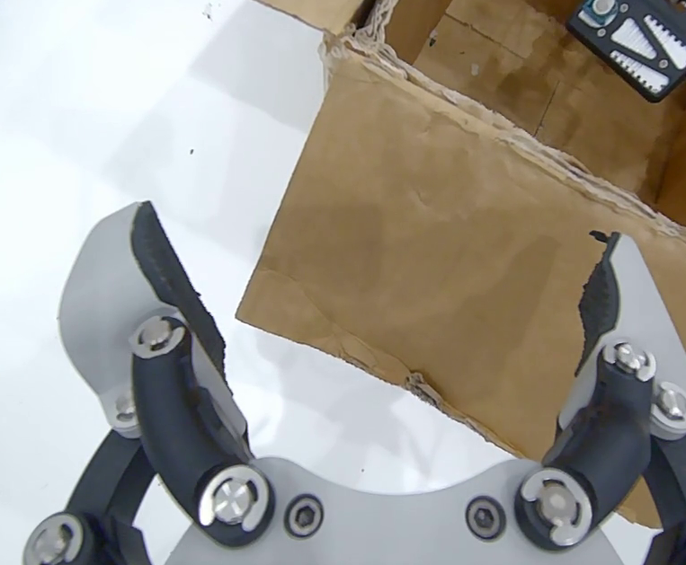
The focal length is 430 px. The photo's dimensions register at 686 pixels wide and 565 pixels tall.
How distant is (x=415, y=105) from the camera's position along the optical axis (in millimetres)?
134

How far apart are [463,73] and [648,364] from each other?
0.290m

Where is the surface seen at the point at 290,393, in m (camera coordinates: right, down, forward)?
(-0.031, 0.067, 0.279)

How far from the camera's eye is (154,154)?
29.3 cm

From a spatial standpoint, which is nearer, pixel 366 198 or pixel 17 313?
pixel 366 198

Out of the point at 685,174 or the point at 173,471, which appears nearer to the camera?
the point at 173,471

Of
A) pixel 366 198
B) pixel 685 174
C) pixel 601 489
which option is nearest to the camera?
pixel 601 489

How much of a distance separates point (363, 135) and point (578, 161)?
241 mm

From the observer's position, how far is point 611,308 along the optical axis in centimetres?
9.3

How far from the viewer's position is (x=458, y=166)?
140 mm

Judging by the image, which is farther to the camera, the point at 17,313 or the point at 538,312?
the point at 17,313

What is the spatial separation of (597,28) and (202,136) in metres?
0.252

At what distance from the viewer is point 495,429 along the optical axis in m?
0.194

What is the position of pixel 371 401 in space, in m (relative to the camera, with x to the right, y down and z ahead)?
(0.018, 0.073, 0.280)

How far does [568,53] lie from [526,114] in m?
0.075

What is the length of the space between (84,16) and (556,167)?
0.351m

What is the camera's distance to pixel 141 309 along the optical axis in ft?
0.282

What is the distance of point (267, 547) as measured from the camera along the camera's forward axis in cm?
6.1

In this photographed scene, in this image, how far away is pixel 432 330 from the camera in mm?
178

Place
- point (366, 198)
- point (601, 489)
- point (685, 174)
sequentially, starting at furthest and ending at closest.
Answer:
point (685, 174)
point (366, 198)
point (601, 489)

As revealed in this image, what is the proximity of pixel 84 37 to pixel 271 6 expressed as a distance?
25.2 centimetres

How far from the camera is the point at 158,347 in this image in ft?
0.265

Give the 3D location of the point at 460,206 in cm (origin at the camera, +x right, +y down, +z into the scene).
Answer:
(4.1, -2.7, 14.7)
